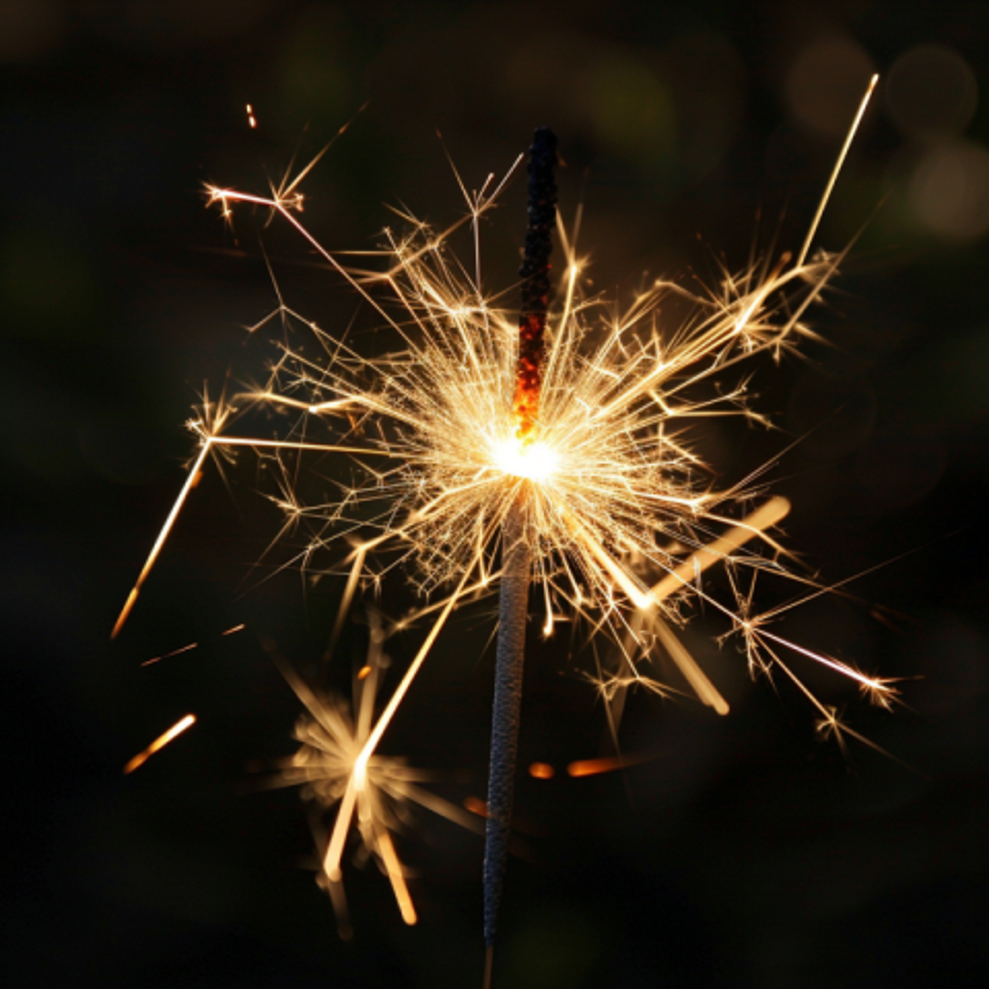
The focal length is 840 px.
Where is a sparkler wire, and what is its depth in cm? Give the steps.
Location: (516, 530)
Edge pixels: (491, 944), (547, 128)
Apparent size = √((547 − 491)² + (944 − 128)²) = 818 px
Physical size ≈ 10.8 cm
Distance from the camera = focal length × physical size ÷ apparent size = 840 × 10.8 ÷ 818 = 11.1 cm
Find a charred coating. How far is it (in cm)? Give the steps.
Location: (534, 277)
Edge pixels: (526, 437), (547, 128)
Apparent size = √((547 − 526)² + (437 − 128)²) = 310 px
Physical size ≈ 3.8 cm
Distance from the camera = focal length × physical size ÷ apparent size = 840 × 3.8 ÷ 310 = 10.3 cm
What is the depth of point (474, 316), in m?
0.121
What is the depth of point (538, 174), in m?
0.101
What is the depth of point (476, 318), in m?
0.121
